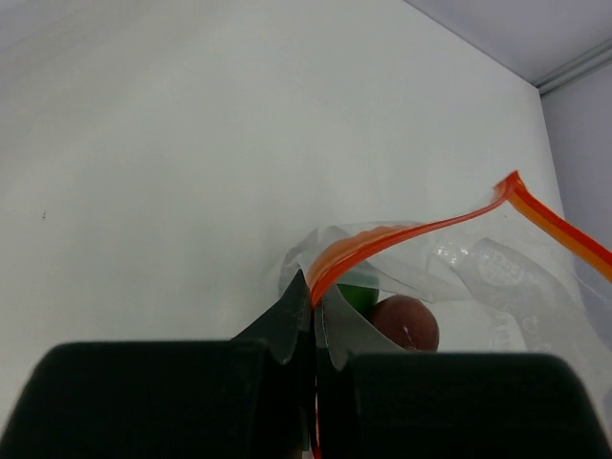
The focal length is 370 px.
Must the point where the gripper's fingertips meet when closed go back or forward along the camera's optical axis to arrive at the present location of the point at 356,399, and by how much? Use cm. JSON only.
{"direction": "back", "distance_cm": 11.6}

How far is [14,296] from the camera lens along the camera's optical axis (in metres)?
0.233

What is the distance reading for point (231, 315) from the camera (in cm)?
30.3

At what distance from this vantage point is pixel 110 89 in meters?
0.298

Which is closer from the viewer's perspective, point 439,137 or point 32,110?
point 32,110

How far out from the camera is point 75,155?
272 mm

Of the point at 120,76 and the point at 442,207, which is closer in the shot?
the point at 120,76

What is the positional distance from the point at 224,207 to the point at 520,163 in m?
0.535

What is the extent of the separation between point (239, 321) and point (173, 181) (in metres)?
0.127

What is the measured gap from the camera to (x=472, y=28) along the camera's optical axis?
0.639 m

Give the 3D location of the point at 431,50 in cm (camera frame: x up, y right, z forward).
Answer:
(27.8, 18.7, 57.2)

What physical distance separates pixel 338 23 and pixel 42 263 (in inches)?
16.64

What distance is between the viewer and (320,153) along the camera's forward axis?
39.7 centimetres

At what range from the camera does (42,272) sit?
24.4 centimetres

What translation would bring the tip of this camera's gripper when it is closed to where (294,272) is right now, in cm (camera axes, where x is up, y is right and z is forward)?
(-1.9, -1.6, 19.2)

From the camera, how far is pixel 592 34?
653 mm

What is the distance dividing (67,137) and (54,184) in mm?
38

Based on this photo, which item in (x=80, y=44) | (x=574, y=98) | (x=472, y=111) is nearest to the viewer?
(x=80, y=44)

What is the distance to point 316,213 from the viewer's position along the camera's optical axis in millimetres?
374

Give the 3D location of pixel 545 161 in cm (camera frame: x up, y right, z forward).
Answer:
(12.7, 43.3, 68.2)

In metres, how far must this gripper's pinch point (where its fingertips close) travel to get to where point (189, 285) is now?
0.173

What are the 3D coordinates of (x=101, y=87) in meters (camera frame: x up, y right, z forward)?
(0.114, -0.167, 0.295)

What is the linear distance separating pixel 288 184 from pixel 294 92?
0.109 meters

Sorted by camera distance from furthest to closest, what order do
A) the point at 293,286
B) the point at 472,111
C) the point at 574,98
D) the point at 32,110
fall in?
the point at 574,98
the point at 472,111
the point at 32,110
the point at 293,286

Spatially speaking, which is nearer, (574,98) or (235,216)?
(235,216)

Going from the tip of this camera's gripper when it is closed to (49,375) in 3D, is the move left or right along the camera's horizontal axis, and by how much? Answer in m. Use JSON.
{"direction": "left", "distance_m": 0.024}

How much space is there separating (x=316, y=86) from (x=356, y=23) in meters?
0.142
